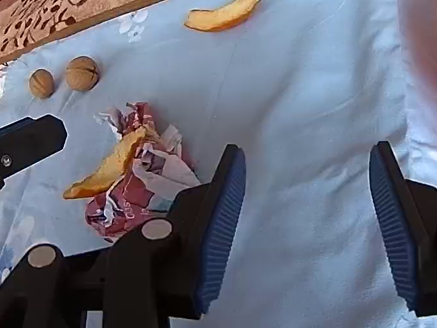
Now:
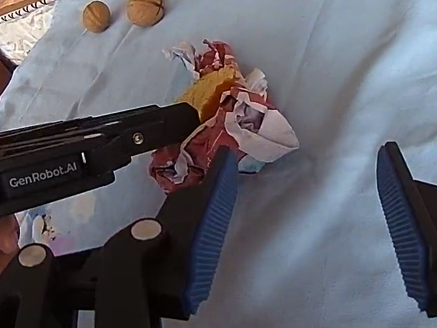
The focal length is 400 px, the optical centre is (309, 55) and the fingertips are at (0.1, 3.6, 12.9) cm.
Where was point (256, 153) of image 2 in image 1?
[162, 192]
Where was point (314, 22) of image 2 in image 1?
[222, 77]
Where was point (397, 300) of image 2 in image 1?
[294, 318]
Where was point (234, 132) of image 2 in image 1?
[141, 175]
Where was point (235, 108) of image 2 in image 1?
[142, 156]
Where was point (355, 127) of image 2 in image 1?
[254, 169]
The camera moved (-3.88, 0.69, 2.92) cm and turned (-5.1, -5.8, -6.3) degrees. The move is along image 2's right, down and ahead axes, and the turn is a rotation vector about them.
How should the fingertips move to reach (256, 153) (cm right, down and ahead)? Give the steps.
Same point in image 1: (162, 192)
Lens distortion: too large to triangulate
Depth ≈ 18.4 cm
Right of the camera = (x − centre x) × depth ÷ focal length = (256 − 309) × 18.4 ÷ 400 = -2.4 cm
Down from the camera = (y − centre y) × depth ÷ focal length = (153 − 55) × 18.4 ÷ 400 = 4.5 cm
Offset = (right, down, depth) − fingertips = (-2.4, 4.5, 18.4) − (0.1, 3.6, 12.9) = (-2.5, 0.9, 5.5) cm
Between the fingers? no
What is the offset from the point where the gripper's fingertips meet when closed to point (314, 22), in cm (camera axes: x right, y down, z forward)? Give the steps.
Same point in image 1: (222, 77)
Lens distortion: small
Without the rotation = (222, 77) rotated by (5.1, 5.8, 6.3) degrees = (264, 34)
Parallax in x = 264 − 314 = -50 px
Pixels from centre = 264 − 309 = -45 px
Depth = (focal length × move right − pixels from centre × move ahead) ÷ parallax = (400 × (-3.88) − (-45) × 2.92) ÷ (-50) = (-1552 − (-131.4)) ÷ (-50) = -1420.6 ÷ (-50) = 28.4 cm
Right of the camera = (x − centre x) × depth ÷ focal length = (314 − 309) × 28.4 ÷ 400 = 0.4 cm
Down from the camera = (y − centre y) × depth ÷ focal length = (22 − 55) × 28.4 ÷ 400 = -2.3 cm
Offset = (right, down, depth) − fingertips = (0.4, -2.3, 28.4) − (0.1, 3.6, 12.9) = (0.3, -5.9, 15.5) cm
Between the fingers? no
